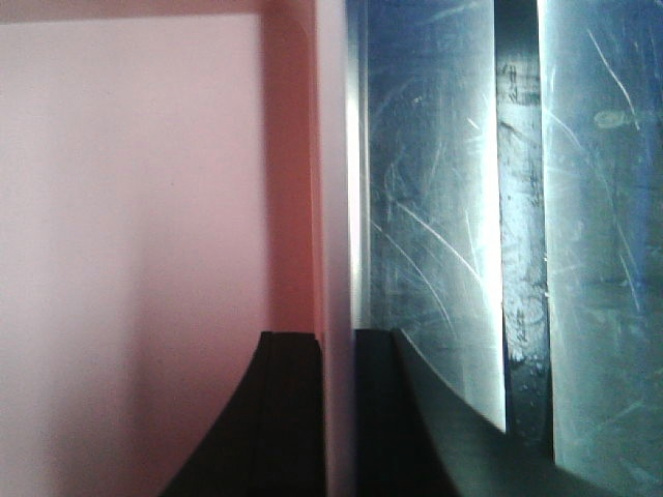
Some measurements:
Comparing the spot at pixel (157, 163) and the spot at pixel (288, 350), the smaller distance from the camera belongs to the spot at pixel (288, 350).
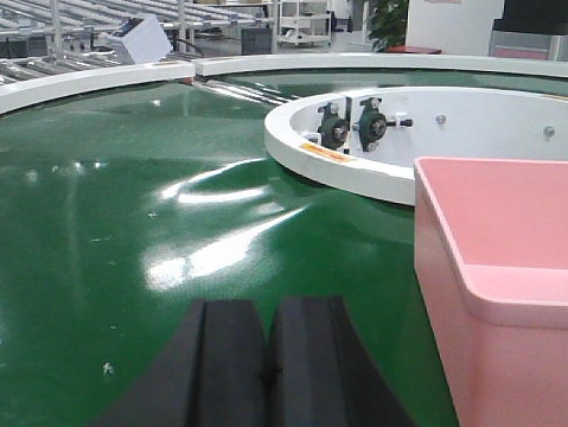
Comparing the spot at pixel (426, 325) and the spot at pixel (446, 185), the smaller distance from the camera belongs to the spot at pixel (426, 325).
